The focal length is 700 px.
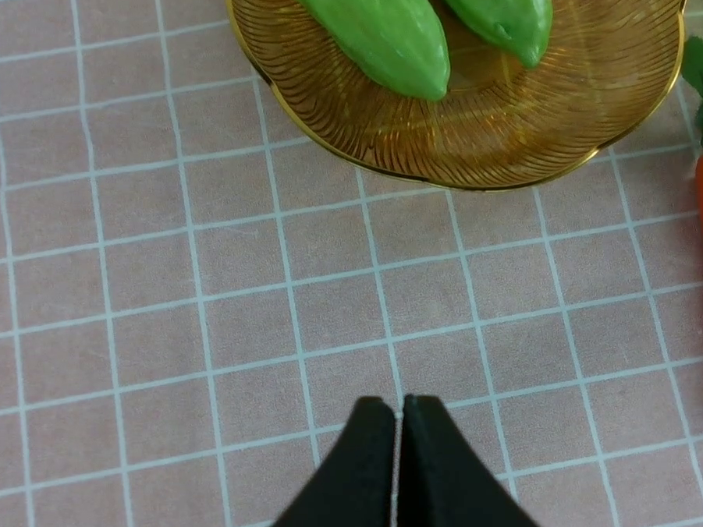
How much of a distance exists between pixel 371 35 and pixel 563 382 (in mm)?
205

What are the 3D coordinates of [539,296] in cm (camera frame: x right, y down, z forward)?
(10.1, 1.8, 37.2)

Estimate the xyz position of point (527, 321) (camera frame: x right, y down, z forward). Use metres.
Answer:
(0.093, 0.031, 0.369)

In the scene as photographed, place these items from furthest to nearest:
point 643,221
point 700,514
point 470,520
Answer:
point 643,221
point 700,514
point 470,520

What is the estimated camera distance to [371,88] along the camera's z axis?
0.40 meters

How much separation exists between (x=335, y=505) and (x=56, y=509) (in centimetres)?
31.9

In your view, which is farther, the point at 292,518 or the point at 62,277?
the point at 62,277

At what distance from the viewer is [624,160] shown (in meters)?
0.39

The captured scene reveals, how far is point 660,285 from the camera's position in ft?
1.23

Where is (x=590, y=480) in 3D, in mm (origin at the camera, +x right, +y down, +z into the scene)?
(121, 110, 351)

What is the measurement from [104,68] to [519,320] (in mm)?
269

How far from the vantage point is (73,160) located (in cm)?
39.2

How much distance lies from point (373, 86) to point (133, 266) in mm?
164

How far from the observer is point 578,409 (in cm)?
35.9

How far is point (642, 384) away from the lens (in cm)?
36.2

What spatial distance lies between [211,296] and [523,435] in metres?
0.18

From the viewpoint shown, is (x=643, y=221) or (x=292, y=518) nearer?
(x=292, y=518)

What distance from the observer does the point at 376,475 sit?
8.8 cm

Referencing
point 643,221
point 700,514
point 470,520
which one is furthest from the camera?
point 643,221

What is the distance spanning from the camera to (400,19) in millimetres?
357

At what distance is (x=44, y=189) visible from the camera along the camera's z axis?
1.276 ft

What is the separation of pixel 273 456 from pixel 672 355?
0.704 ft

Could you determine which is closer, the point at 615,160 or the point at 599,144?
the point at 599,144
